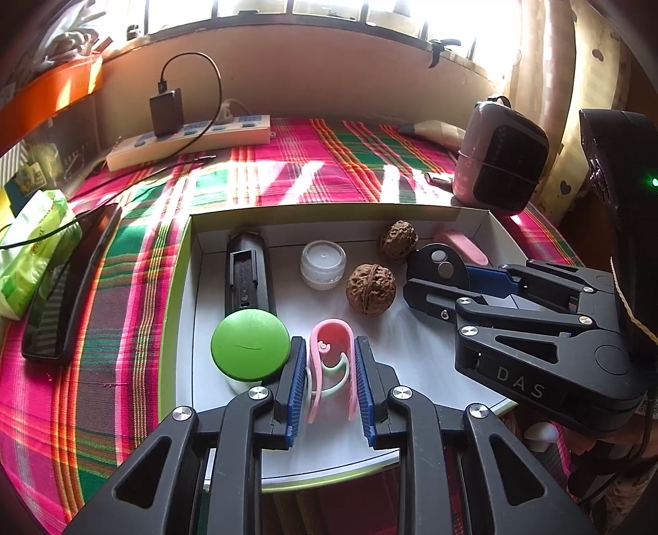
How far into the scene is the spot at pixel [432, 238], counting from the camera? Answer in centimetres. Leave out the unit.
=> 20.0
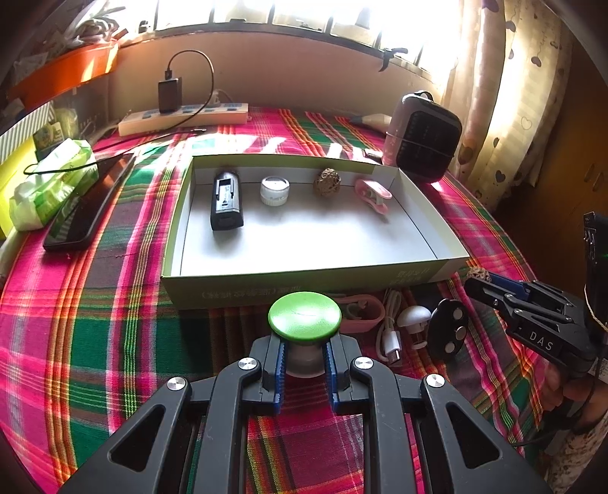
How far into the scene is the spot at pixel [124, 235], counting from the camera? Answer in centimetres. Leave out the unit.
=> 16.1
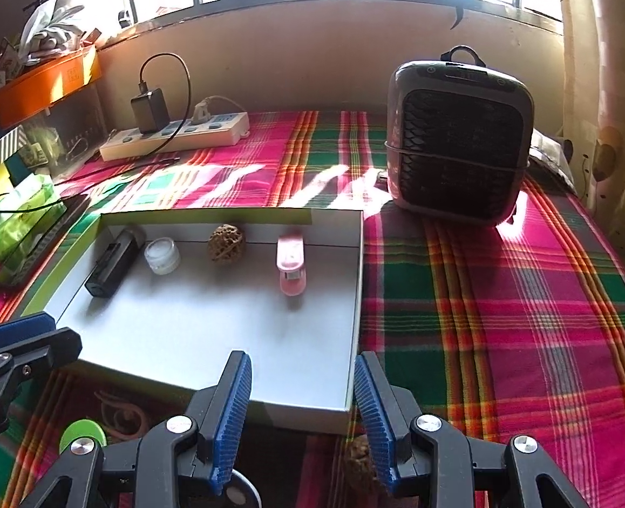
How far into the scene is the spot at pixel [567, 235], counting from the camera? Answer in centimetres. Leave out the unit.
=> 25.8
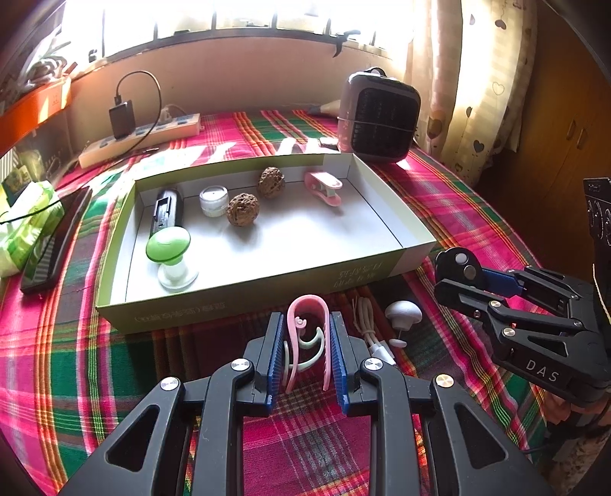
How far into the scene is the spot at pixel [196, 346], counting from the camera? Answer in centimetres. Leave out the unit.
=> 12.8
